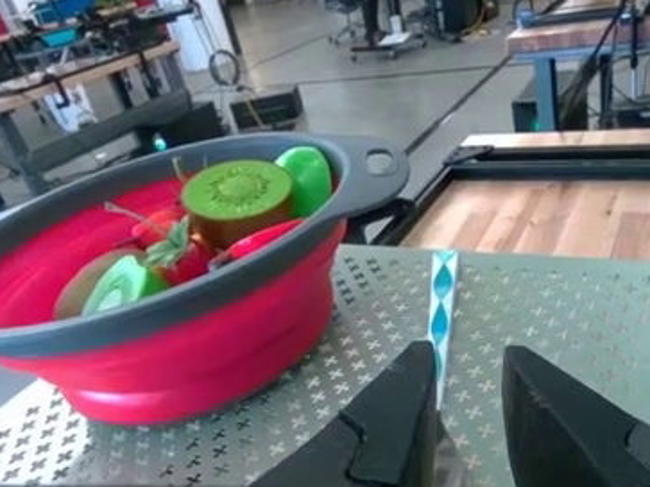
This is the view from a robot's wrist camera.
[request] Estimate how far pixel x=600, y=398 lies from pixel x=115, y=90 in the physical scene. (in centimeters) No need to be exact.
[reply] 393
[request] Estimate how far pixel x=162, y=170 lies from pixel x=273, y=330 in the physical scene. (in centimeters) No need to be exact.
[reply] 16
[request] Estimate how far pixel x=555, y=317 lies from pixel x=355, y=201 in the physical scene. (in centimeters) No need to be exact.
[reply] 11
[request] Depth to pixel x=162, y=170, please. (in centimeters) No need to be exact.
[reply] 37
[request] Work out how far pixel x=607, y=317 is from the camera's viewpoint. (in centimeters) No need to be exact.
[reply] 25
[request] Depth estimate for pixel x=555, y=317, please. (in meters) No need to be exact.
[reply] 0.26
